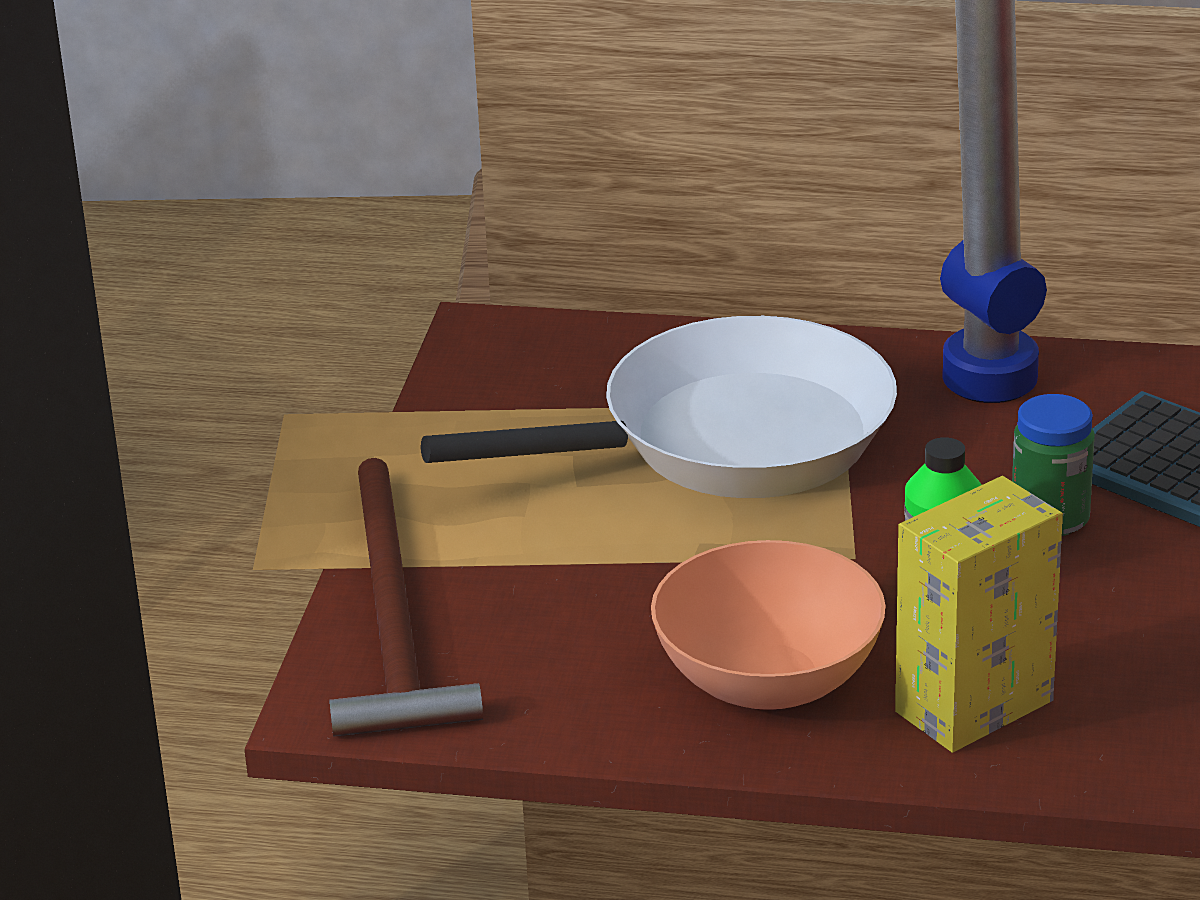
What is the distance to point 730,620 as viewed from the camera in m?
2.38

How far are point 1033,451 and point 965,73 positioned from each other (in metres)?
0.31

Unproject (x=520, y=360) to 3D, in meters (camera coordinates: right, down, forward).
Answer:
(-0.069, -0.078, 2.738)

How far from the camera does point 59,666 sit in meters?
2.88

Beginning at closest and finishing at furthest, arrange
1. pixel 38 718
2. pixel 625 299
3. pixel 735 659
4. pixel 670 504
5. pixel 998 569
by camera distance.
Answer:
1. pixel 998 569
2. pixel 735 659
3. pixel 670 504
4. pixel 38 718
5. pixel 625 299

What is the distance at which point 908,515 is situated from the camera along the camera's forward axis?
238.7 centimetres

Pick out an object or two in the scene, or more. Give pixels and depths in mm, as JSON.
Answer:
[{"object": "hammer", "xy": [395, 634], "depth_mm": 2358}, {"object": "jar", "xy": [1056, 455], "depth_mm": 2431}]

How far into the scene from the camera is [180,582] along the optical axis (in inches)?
162.60

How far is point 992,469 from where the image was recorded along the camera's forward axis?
8.414ft

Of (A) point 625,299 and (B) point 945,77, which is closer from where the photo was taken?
(B) point 945,77

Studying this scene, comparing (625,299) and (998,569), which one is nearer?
(998,569)

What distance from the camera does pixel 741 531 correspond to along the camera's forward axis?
2502 millimetres

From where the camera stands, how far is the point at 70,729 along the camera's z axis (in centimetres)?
291.7

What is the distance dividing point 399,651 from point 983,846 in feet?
3.92

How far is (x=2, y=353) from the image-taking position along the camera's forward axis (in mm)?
2680

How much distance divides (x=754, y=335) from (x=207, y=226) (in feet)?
7.86

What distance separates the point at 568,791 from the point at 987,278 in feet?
2.02

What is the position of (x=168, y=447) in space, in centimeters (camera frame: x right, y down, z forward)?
(-60.6, -0.4, 441.1)
